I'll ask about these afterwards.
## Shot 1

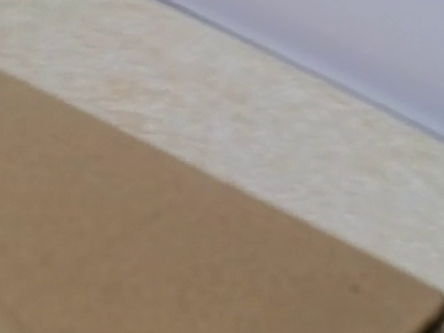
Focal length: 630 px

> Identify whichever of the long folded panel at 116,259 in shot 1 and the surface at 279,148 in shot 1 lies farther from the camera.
The surface at 279,148 in shot 1.
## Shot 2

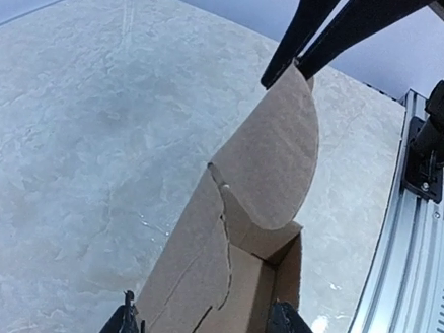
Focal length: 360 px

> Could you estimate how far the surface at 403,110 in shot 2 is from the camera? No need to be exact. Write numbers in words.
Twenty-four inches.
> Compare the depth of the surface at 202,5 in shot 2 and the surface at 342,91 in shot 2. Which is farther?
The surface at 202,5 in shot 2.
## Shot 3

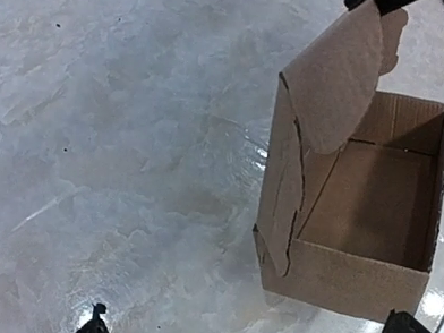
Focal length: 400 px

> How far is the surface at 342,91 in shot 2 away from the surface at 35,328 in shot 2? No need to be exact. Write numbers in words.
Twenty-three inches.
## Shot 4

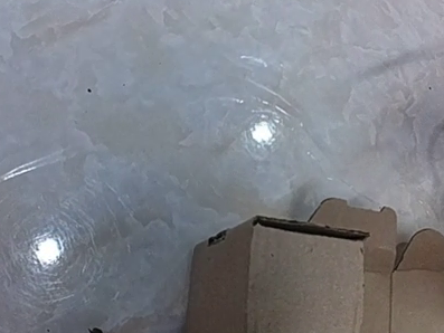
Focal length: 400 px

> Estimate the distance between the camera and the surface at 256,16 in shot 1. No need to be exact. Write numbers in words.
Twenty-seven inches.
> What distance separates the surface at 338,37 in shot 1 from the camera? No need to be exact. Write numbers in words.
Twenty-five inches.
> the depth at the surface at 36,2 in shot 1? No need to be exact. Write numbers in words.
Twenty-six inches.
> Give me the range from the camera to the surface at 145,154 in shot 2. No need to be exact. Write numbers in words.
Sixteen inches.
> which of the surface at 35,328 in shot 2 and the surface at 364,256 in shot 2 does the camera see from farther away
The surface at 364,256 in shot 2.
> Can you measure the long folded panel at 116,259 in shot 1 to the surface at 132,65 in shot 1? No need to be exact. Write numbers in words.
Twenty-one inches.
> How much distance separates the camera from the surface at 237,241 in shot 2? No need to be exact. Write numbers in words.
Thirteen inches.
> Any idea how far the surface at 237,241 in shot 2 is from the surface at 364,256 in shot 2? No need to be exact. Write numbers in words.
Six inches.
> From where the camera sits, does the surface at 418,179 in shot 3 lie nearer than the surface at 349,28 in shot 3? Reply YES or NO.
NO.
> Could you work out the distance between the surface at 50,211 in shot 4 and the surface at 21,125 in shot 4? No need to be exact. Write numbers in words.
Two inches.
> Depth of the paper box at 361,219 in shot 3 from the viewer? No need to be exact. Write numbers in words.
Eleven inches.
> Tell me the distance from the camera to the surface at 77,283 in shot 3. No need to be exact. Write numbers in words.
Ten inches.
